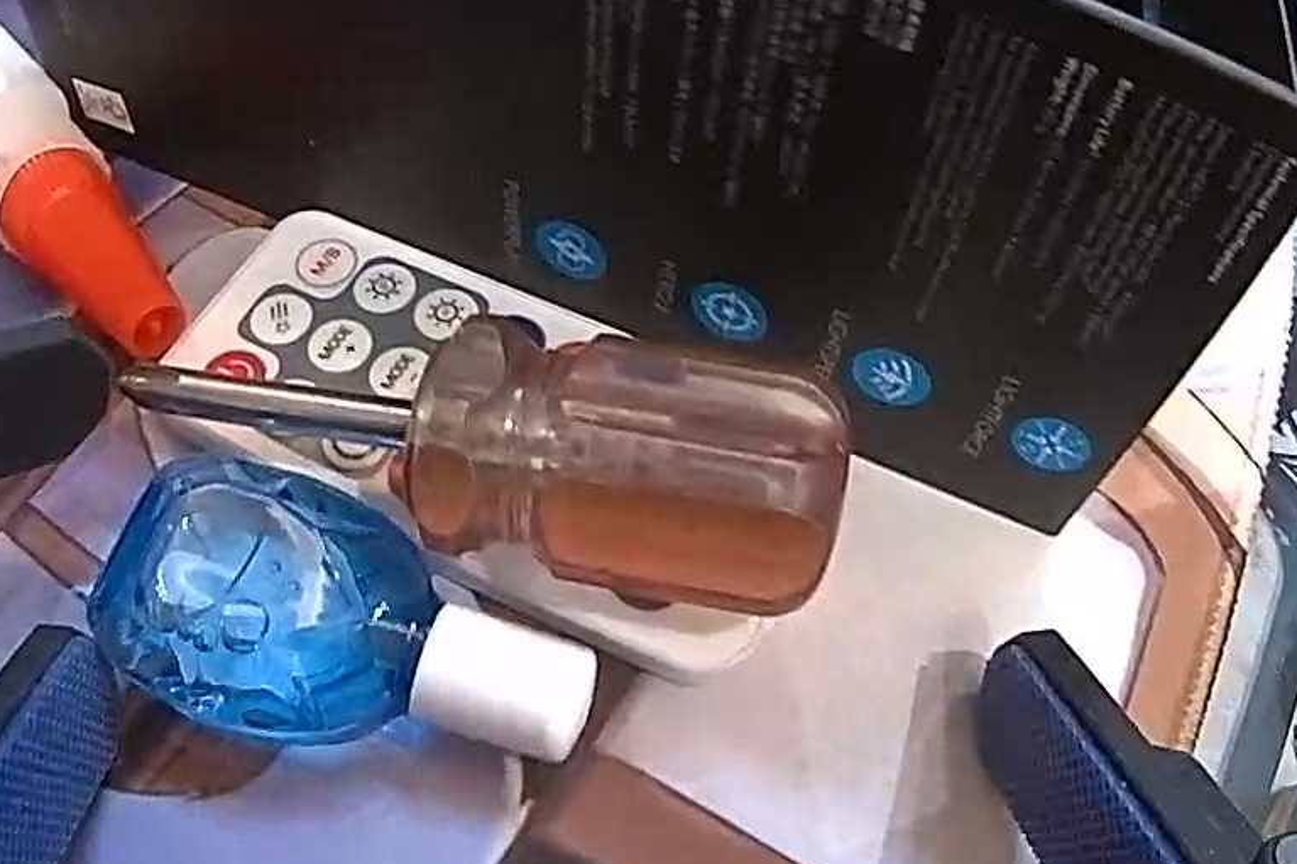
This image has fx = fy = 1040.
**Question:** Moving sideways at a steady speed, the blue bottle at 273,606 would exit the picture slowest by heading which way, left or right?
A. right
B. left
**Answer:** A

**Question:** Cutting the photo along a vertical line between the white cap at 499,682 and the blue bottle at 273,606, which half, right or left, would the blue bottle at 273,606 end up in?
A. right
B. left
**Answer:** B

**Question:** Rotating the picture 90 degrees counterclockwise, which would sit farther left, the white cap at 499,682 or the remote at 349,308?
A. the remote
B. the white cap
**Answer:** A

